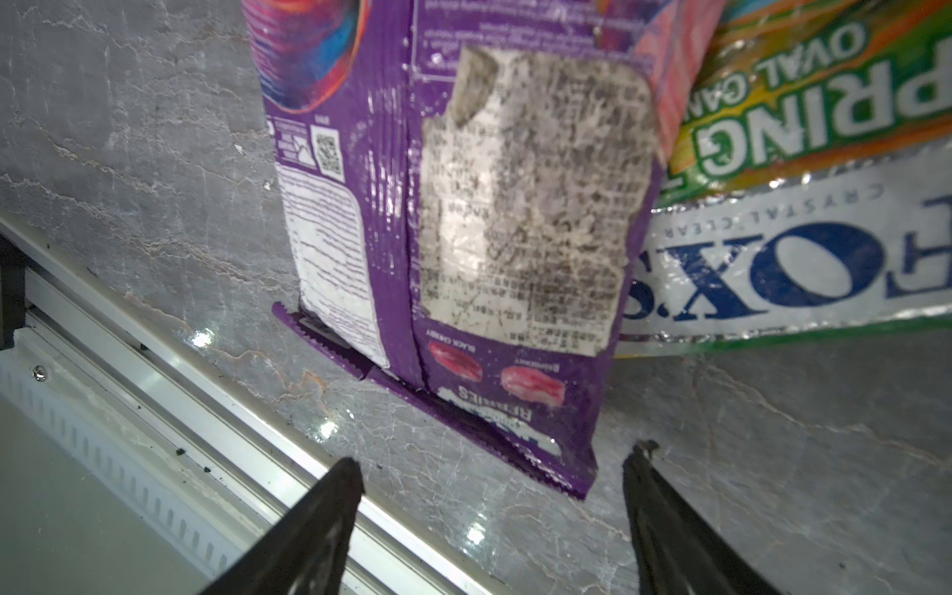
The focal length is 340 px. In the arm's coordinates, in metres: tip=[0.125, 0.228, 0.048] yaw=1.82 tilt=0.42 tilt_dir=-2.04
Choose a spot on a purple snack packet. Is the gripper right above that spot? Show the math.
Purple snack packet: at (471, 151)
Where the gripper would land: (503, 433)
Error right in the image: about 0.000 m
Error up in the image: about 0.080 m
Image right, in the arm's axes = (cos(yaw), sin(yaw)) = (cos(1.82), sin(1.82)) = (-0.247, 0.969)
Image up, in the arm's axes = (-sin(yaw), cos(yaw)) = (-0.969, -0.247)
Move = error right * image right + error up * image up = 0.000 * (-0.247, 0.969) + 0.080 * (-0.969, -0.247) = (-0.078, -0.020) m
New position = tip + move = (0.125, 0.228) + (-0.078, -0.020) = (0.047, 0.208) m
Distance to move = sqrt((-0.078)^2 + (-0.020)^2) = 0.081 m
Lined up (within 0.02 m)? 0.081 >= 0.02, so no
